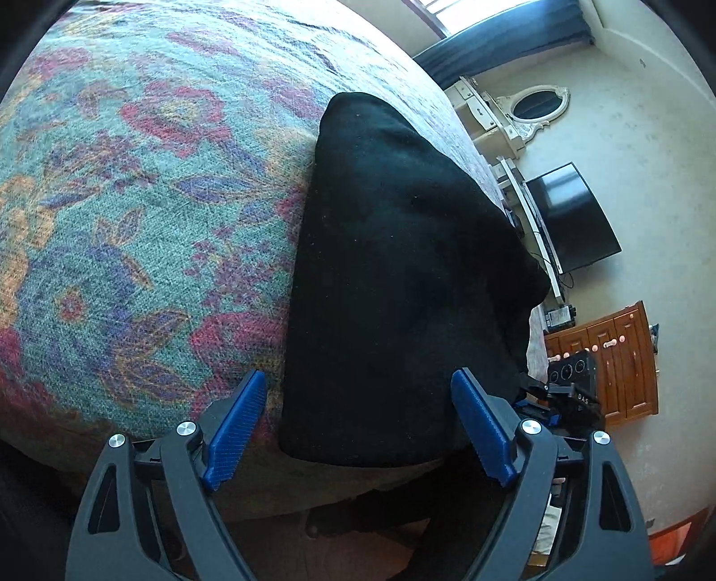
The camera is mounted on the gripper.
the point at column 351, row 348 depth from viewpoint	11 cm
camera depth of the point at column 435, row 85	114 cm
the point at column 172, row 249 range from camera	10 cm
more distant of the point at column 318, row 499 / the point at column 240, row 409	the point at column 318, row 499
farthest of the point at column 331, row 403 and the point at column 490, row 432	the point at column 331, row 403
